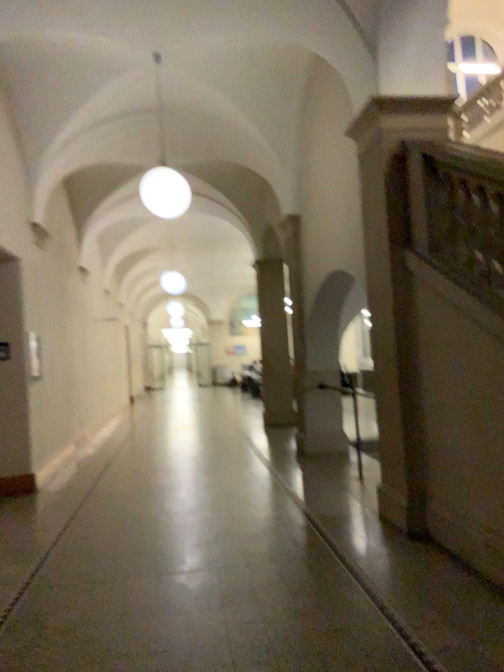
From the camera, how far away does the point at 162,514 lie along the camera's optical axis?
5.00m

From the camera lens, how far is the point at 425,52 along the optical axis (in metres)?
4.30

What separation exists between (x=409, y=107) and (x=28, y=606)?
4.31 m

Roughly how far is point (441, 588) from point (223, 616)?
50.6 inches

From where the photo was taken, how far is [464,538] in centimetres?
356

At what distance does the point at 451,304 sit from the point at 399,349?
75cm

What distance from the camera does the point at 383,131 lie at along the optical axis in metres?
4.49

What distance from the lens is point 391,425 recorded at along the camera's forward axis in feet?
14.2

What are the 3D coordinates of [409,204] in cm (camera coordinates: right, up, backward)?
(119, 93, -423)

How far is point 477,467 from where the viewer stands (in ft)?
11.2

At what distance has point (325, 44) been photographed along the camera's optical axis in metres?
4.74

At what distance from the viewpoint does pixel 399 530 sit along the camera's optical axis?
4.35 m

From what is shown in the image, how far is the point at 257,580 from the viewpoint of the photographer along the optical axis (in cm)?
354

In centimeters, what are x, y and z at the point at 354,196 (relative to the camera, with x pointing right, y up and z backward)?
(92, 117, -499)

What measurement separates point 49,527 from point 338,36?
4.77m

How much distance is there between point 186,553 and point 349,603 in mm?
1370

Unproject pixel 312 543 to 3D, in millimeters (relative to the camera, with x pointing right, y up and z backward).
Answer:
(455, -1588, -4168)

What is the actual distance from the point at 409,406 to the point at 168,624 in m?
2.28
